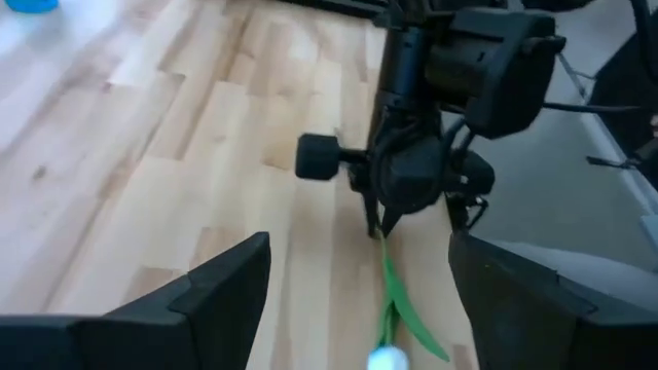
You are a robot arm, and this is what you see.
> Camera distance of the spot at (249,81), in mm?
About 485 mm.
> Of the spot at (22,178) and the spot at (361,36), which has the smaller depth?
The spot at (22,178) is closer.
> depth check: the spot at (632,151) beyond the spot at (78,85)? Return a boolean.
True
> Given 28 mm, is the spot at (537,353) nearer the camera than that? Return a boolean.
False
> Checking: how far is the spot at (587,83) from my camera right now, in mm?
It's roughly 2471 mm from the lens.
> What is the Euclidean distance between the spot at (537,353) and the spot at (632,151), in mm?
2511 mm or so.
